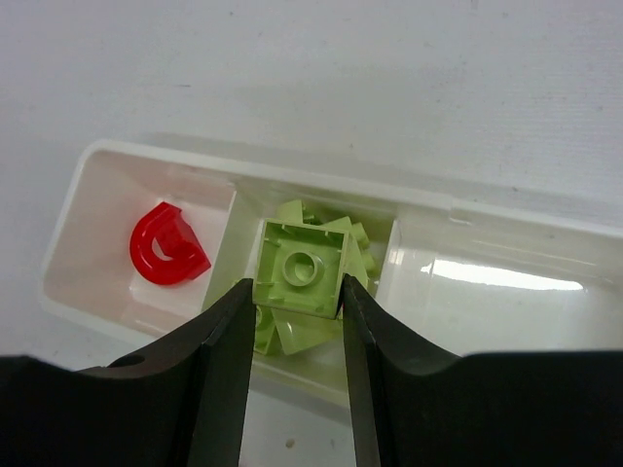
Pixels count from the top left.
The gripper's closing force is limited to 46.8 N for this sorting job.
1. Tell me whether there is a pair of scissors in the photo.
No, there are no scissors in the photo.
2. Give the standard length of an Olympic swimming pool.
50 metres
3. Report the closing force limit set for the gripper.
The gripper's closing force is limited to 46.8 N.
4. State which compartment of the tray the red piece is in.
The red piece is in the left compartment of the tray.
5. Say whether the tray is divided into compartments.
Yes, it is divided.
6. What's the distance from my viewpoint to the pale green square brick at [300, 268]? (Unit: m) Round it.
approximately 0.14 meters
